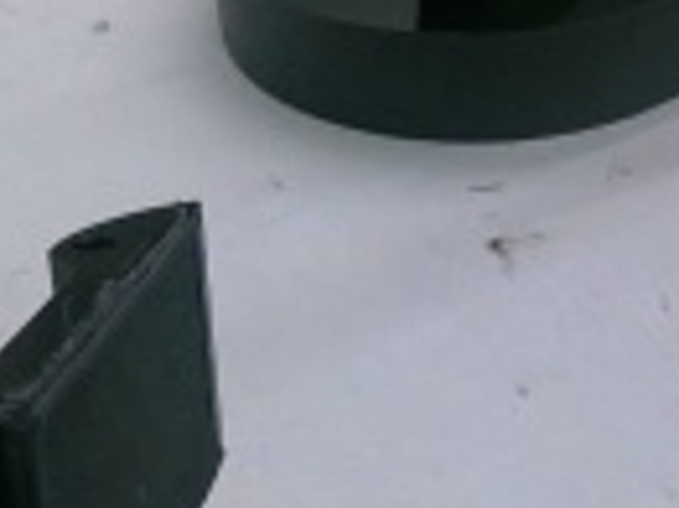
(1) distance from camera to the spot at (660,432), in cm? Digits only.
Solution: 20.1
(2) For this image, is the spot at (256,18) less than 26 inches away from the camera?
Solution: yes
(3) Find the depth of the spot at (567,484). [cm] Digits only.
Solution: 19.5
